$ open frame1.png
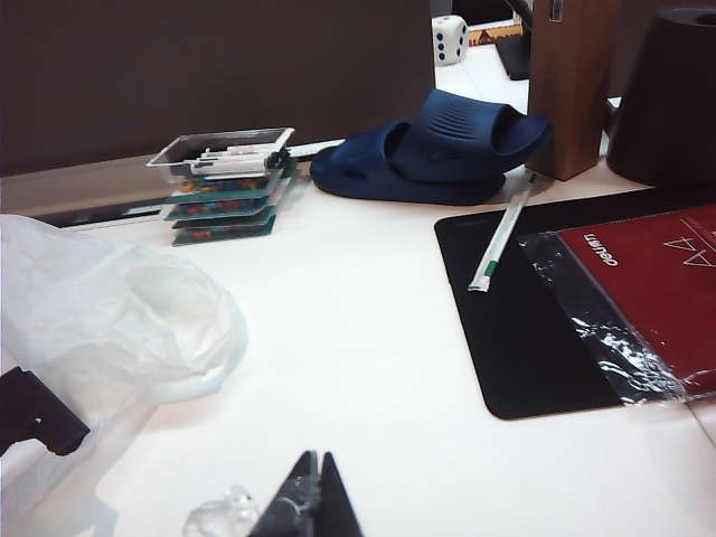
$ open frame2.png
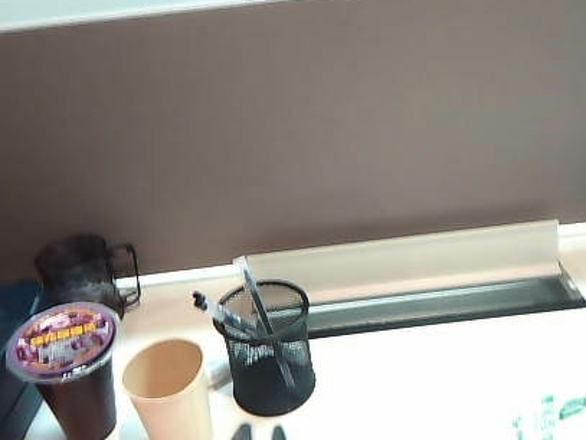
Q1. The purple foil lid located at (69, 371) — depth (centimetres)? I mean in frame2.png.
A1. 56.4 centimetres.

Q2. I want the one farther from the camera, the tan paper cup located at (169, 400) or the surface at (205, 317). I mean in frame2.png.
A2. The surface at (205, 317).

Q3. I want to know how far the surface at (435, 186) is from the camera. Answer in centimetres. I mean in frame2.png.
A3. 76.1 centimetres.

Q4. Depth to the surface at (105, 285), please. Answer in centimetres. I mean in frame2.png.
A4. 76.6 centimetres.

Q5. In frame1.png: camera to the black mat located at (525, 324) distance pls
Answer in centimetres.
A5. 43.7 centimetres.

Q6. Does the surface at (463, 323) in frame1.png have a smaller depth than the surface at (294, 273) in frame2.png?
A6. Yes.

